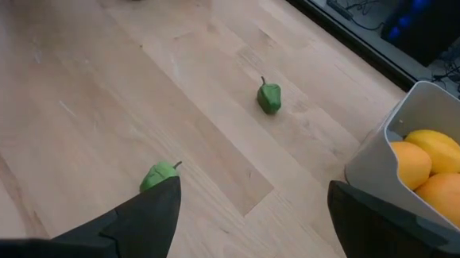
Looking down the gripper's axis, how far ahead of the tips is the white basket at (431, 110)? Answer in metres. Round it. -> 0.21
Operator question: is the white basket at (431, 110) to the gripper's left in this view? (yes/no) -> no
